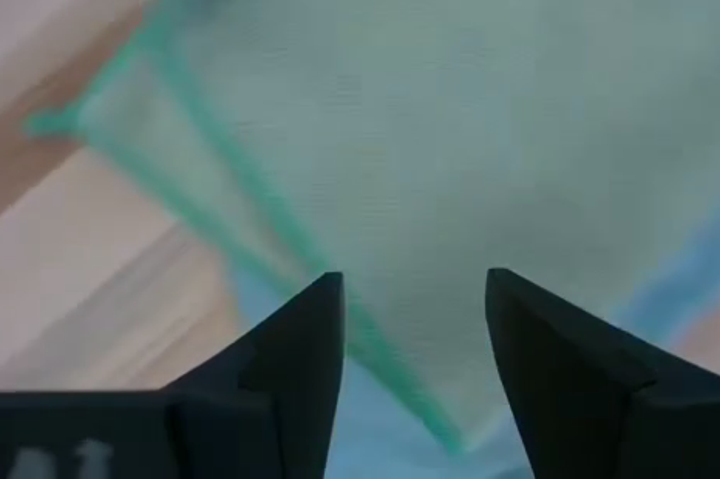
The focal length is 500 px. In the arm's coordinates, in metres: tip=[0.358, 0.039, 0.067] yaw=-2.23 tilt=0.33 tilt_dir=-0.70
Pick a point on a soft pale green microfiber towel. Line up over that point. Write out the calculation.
Soft pale green microfiber towel: pixel (421, 102)
Going straight down, the gripper lands at: (392, 253)
Offset right in the picture ≈ 0.011 m
Offset up in the picture ≈ 0.055 m
Picture right, in the arm's axes = (cos(yaw), sin(yaw)) = (cos(-2.23), sin(-2.23)) = (-0.612, -0.790)
Picture up, in the arm's axes = (-sin(yaw), cos(yaw)) = (0.790, -0.612)
Move = offset right × picture right + offset up × picture up = 0.011 × (-0.612, -0.790) + 0.055 × (0.790, -0.612) = (0.037, -0.042) m
New position = tip + move = (0.358, 0.039) + (0.037, -0.042) = (0.395, -0.003) m
Length of the move = √(0.037² + (-0.042)²) = 0.056 m
Lined up to begin with (within 0.02 m)? 0.056 ≥ 0.02, so no
